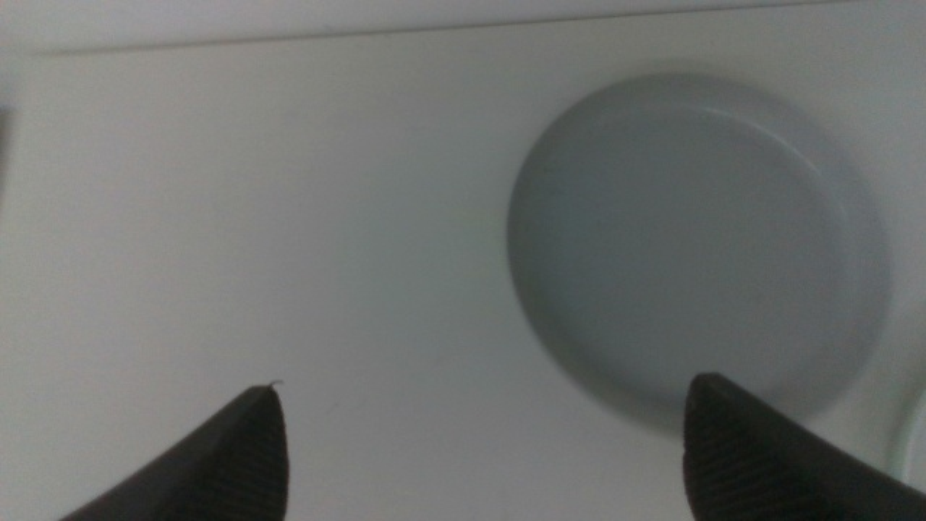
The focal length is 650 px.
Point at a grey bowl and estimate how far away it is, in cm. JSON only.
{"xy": [695, 246], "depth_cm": 34.1}
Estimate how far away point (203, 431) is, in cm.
9.6
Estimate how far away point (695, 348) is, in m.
0.323
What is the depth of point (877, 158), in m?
0.363
